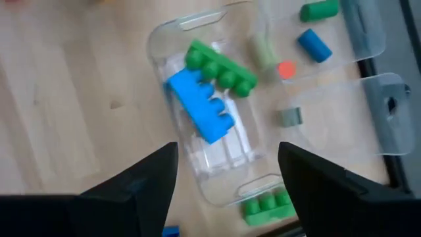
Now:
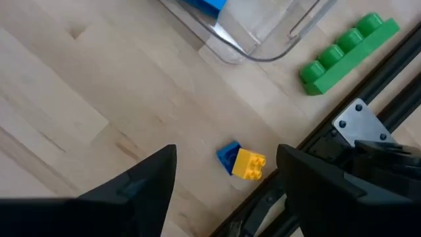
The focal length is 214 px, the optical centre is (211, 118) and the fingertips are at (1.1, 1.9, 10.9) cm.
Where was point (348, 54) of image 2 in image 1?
[277, 208]
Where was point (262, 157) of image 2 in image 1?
out of view
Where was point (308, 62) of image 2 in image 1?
[253, 200]
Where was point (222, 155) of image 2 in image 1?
[163, 234]
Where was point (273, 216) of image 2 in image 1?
out of view
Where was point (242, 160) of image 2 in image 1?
out of view
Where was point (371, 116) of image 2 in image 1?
out of view
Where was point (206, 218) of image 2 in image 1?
out of view
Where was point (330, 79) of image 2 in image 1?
[258, 220]
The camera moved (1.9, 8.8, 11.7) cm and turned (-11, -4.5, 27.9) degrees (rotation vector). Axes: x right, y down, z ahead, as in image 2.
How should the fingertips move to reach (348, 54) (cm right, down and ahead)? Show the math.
Match in image 1: (277, 208)
Lens distortion: small
Corrected for the turn = (277, 208) rotated by (11, 4.5, -27.9) degrees = (317, 123)
Disparity in y = 123 − 54 = 69 px
Pixels from centre = 123 − 118 = 5 px
Depth = (focal length × move down − pixels from centre × move ahead) ÷ disparity = (214 × 8.8 − 5 × 11.7) ÷ 69 = (1883.2 − 58.5) ÷ 69 = 1824.7 ÷ 69 = 26.4 cm
Right of the camera ≈ 17.2 cm
Down from the camera ≈ -8.1 cm
From the fingertips = (right, down, depth) − fingertips = (17.2, -8.1, 26.4) − (1.1, 1.9, 10.9) = (16.1, -10.0, 15.5) cm
Between the fingers? no
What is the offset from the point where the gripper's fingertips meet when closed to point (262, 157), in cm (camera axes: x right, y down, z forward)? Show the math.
Match in image 1: out of view, so can't triangulate
Estimated depth ≈ 26.1 cm
Right of the camera = (x − centre x) × depth ÷ focal length = (262 − 211) × 26.1 ÷ 214 = 6.2 cm
Down from the camera = (y − centre y) × depth ÷ focal length = (157 − 118) × 26.1 ÷ 214 = 4.8 cm
From the fingertips = (right, down, depth) − fingertips = (6.2, 4.8, 26.1) − (1.1, 1.9, 10.9) = (5.1, 2.9, 15.2) cm
Between the fingers? no
